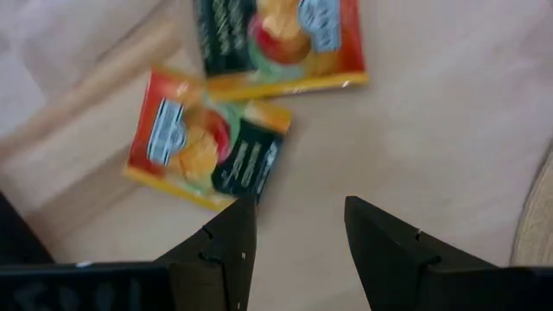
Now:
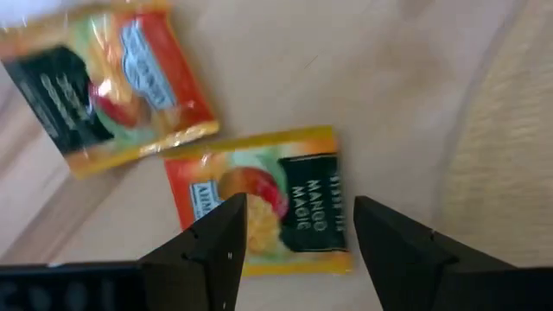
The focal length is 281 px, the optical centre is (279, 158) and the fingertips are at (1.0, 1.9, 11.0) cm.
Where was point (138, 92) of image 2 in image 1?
[306, 31]
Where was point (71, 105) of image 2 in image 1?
[232, 30]
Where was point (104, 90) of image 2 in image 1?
[267, 24]
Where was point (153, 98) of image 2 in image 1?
[319, 39]
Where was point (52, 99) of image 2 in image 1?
[215, 21]
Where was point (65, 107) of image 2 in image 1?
[227, 30]
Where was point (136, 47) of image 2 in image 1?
out of view
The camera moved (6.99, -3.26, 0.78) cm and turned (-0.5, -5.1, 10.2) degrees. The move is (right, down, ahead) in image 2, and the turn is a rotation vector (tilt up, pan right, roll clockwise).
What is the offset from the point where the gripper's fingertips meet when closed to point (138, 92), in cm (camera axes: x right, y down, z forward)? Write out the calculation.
Same point in image 1: (306, 31)
Lens distortion: small
With the camera's turn undone = (306, 31) rotated by (0.5, 5.1, -10.2) degrees = (308, 22)
Parallax in x = 308 - 138 = 170 px
Pixels from centre = 308 - 279 = 29 px
Depth = (focal length * move right - pixels from centre * move ahead) / parallax = (281 * 6.99 - 29 * 0.78) / 170 = (1964.19 - 22.62) / 170 = 1941.57 / 170 = 11.4 cm
Right of the camera = (x - centre x) * depth / focal length = (138 - 279) * 11.4 / 281 = -5.7 cm
Down from the camera = (y - centre y) * depth / focal length = (92 - 158) * 11.4 / 281 = -2.7 cm
Offset = (right, down, depth) - fingertips = (-5.7, -2.7, 11.4) - (1.0, 1.9, 11.0) = (-6.7, -4.6, 0.4) cm
If I closed now, would that point be between the fingertips? no
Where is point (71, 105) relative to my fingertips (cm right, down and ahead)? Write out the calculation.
Same point in image 1: (232, 30)
Lens distortion: small
With the camera's turn undone = (232, 30) rotated by (0.5, 5.1, -10.2) degrees = (235, 37)
Parallax in x = 235 - 71 = 164 px
Pixels from centre = 235 - 279 = -44 px
Depth = (focal length * move right - pixels from centre * move ahead) / parallax = (281 * 6.99 - (-44) * 0.78) / 164 = (1964.19 - (-34.32)) / 164 = 1998.51 / 164 = 12.2 cm
Right of the camera = (x - centre x) * depth / focal length = (71 - 279) * 12.2 / 281 = -9.0 cm
Down from the camera = (y - centre y) * depth / focal length = (105 - 158) * 12.2 / 281 = -2.3 cm
Offset = (right, down, depth) - fingertips = (-9.0, -2.3, 12.2) - (1.0, 1.9, 11.0) = (-10.0, -4.2, 1.2) cm
If I closed now, would that point be between the fingertips? no
